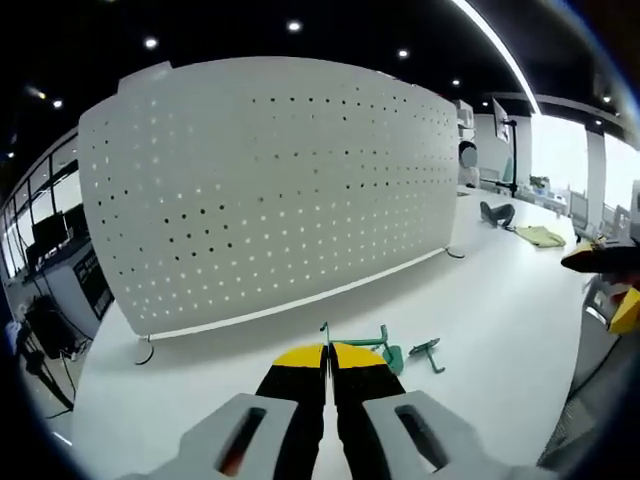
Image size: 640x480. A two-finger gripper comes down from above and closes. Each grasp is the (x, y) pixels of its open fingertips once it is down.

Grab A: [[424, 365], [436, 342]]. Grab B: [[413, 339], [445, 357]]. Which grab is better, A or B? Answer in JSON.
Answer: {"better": "B", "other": "slips"}

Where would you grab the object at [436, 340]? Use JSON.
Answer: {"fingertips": [[411, 344], [440, 358]]}

